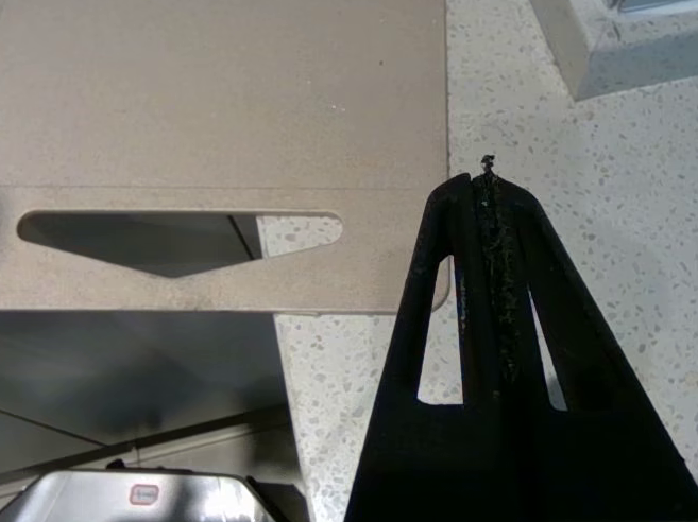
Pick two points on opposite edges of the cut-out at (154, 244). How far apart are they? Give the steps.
True span ≈ 13.7 cm
Endpoints: (38, 244), (325, 244)
Apparent span = 325 − 38 = 287 px
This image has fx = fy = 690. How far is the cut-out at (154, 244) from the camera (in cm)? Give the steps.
Distance = focal length × true span / apparent span = 690 × 13.7 / 287 = 32.9 cm
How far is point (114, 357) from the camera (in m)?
0.659
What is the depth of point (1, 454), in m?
0.904
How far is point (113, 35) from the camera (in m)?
0.357
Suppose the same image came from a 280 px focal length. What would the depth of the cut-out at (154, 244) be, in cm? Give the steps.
Distance = focal length × true span / apparent span = 280 × 13.7 / 287 = 13.4 cm
